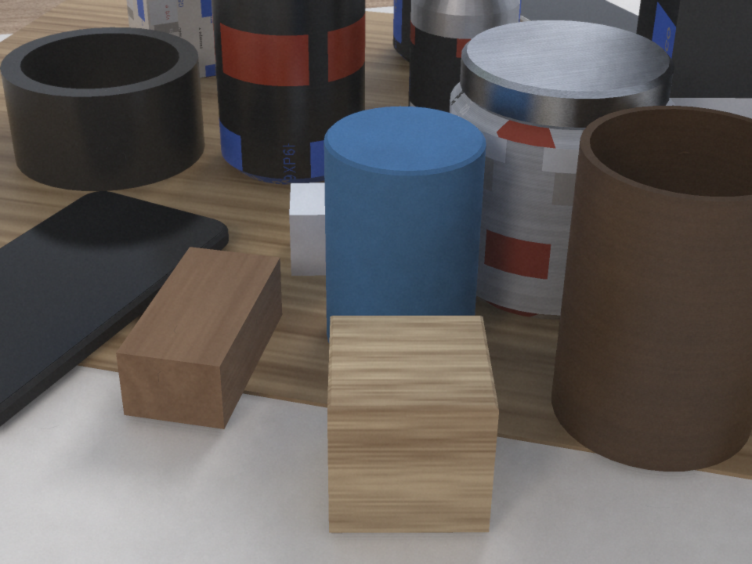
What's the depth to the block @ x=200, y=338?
roughly 0.397 meters

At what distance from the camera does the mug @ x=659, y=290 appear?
roughly 0.346 meters

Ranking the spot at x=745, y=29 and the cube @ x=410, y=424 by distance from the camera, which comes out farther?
the spot at x=745, y=29

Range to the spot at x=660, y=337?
roughly 0.354 meters

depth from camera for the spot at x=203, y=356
roughly 0.387 meters

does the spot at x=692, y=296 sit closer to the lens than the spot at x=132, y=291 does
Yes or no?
yes

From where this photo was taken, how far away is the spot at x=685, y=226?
roughly 0.334 meters

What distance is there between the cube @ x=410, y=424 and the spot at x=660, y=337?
roughly 0.084 meters

